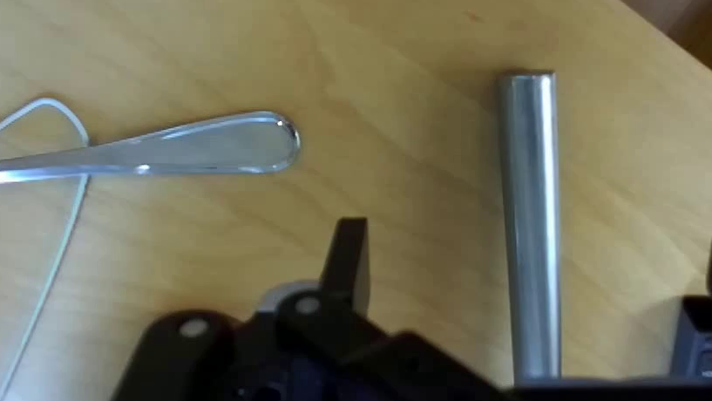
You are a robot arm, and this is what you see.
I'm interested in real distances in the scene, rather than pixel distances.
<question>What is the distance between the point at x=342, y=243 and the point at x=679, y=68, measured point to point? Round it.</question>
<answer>18 cm</answer>
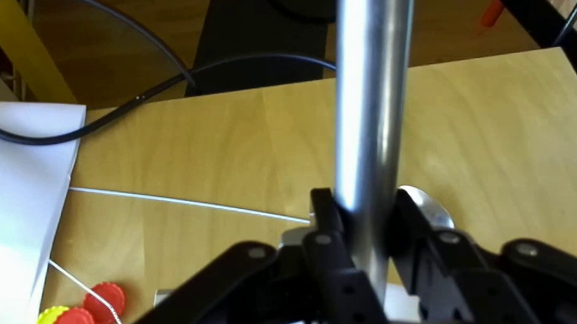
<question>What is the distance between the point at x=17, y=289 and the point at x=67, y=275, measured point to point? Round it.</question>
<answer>4 cm</answer>
